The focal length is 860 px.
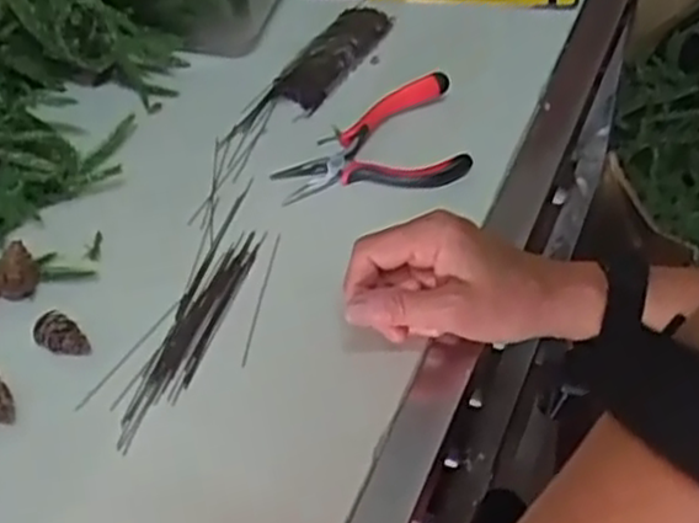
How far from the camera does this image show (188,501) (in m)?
0.463

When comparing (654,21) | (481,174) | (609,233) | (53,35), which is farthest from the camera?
(654,21)

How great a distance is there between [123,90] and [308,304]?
25.1 cm

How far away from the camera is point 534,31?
65.1 centimetres

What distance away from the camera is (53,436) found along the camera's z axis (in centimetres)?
48.9

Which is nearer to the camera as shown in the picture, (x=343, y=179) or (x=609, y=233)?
(x=343, y=179)

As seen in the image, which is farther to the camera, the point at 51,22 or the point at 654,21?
the point at 654,21

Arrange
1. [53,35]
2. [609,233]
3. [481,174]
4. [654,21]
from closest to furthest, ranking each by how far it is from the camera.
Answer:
[481,174] < [53,35] < [609,233] < [654,21]

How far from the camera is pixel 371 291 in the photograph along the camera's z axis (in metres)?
0.472

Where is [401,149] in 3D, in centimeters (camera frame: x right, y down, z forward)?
(3.6, -7.7, 59.3)

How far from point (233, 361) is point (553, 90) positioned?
29.6 cm

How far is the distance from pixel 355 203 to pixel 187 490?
213 millimetres

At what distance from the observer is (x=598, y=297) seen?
0.462 m

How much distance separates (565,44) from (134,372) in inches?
15.26

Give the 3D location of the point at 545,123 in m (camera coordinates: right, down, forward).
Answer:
(0.137, -0.096, 0.600)

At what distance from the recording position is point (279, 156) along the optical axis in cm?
59.9

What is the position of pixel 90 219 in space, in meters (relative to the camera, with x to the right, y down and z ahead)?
(-0.172, -0.028, 0.577)

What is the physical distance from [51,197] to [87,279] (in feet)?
0.248

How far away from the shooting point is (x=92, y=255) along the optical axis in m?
0.567

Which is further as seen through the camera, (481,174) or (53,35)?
(53,35)

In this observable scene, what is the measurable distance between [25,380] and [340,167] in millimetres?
238

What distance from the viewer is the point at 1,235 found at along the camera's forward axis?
577 mm

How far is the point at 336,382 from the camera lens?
0.502 m
